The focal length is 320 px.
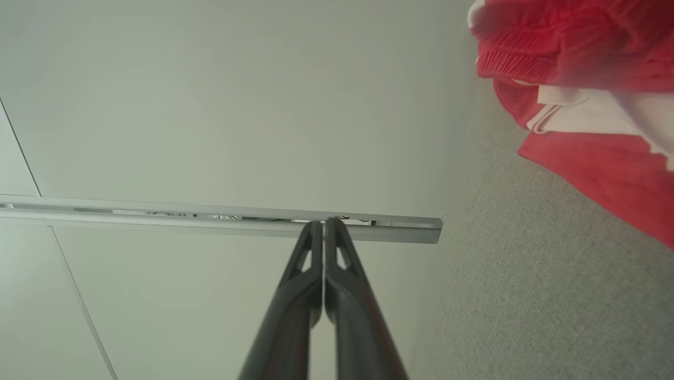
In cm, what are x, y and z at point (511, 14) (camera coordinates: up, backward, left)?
(8.9, -15.8, -8.8)

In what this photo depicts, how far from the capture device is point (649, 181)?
0.443 feet

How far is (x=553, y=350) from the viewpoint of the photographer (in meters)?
0.201

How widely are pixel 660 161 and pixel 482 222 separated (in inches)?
7.36

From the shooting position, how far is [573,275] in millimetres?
187

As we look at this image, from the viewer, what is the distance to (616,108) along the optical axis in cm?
14.0

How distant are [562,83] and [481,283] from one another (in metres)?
0.212

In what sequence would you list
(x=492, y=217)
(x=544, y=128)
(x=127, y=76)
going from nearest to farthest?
(x=544, y=128) → (x=492, y=217) → (x=127, y=76)

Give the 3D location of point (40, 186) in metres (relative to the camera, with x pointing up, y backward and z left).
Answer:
(0.006, -0.620, 0.627)

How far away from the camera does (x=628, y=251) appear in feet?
0.504

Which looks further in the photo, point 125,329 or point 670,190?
point 125,329

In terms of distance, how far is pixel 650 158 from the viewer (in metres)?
0.135

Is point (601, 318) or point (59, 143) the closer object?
point (601, 318)

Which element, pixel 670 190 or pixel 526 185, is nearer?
pixel 670 190

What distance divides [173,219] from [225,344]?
395 millimetres

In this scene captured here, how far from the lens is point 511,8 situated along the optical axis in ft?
0.507

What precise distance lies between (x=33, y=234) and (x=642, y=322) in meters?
0.975

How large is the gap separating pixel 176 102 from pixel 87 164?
0.242m

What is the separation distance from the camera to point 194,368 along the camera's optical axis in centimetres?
88.2

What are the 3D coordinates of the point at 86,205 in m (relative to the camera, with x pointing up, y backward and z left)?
(-0.035, -0.644, 0.538)

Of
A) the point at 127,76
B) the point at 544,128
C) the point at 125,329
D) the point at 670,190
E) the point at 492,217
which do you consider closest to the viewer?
the point at 670,190

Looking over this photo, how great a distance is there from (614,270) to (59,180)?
0.850m

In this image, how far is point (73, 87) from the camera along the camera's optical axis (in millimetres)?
537
